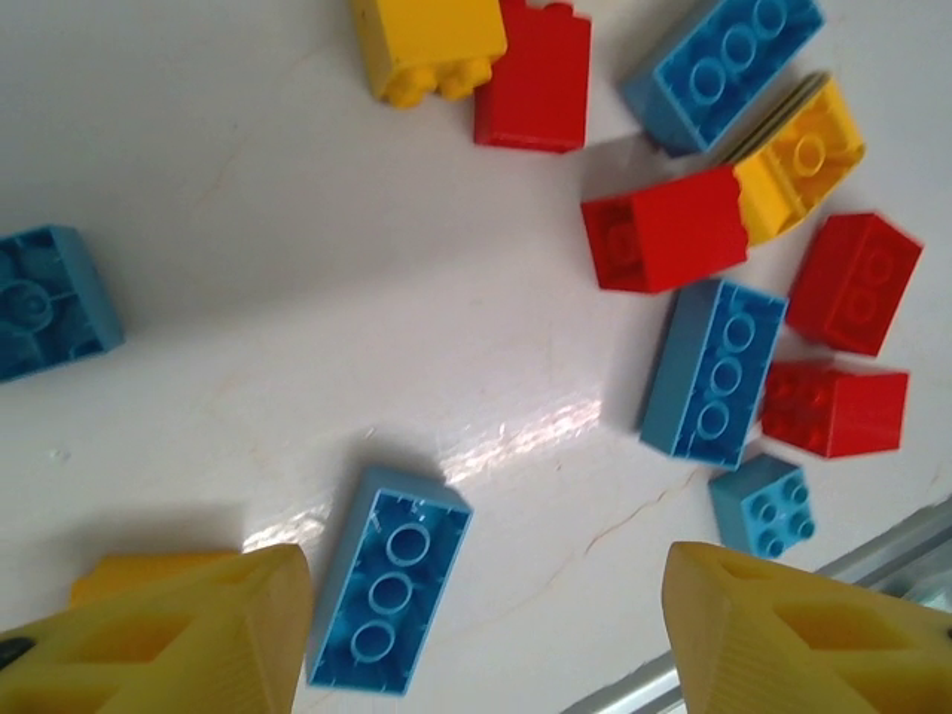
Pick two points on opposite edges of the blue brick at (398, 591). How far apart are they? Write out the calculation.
Physical span ≈ 3.6 cm
Endpoints: (329, 566), (438, 605)
Span in the image = √((438 − 329)² + (605 − 566)²) = 116 px
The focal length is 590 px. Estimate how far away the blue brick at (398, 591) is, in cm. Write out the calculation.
Depth = focal length × physical span / span in the image = 590 × 3.6 / 116 = 18.3 cm
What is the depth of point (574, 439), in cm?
21.4
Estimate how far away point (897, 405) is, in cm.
22.1
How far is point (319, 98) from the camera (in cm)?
16.8
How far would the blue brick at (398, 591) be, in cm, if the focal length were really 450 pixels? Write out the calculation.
Depth = focal length × physical span / span in the image = 450 × 3.6 / 116 = 14.0 cm
